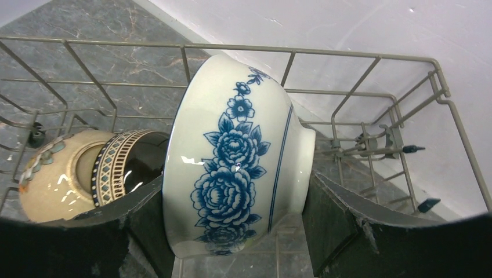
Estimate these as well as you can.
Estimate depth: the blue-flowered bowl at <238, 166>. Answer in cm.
9.9 cm
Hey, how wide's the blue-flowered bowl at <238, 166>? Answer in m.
0.064 m
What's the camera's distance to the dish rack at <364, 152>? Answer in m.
0.343 m
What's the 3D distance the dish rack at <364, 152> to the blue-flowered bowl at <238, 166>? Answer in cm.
29.6 cm
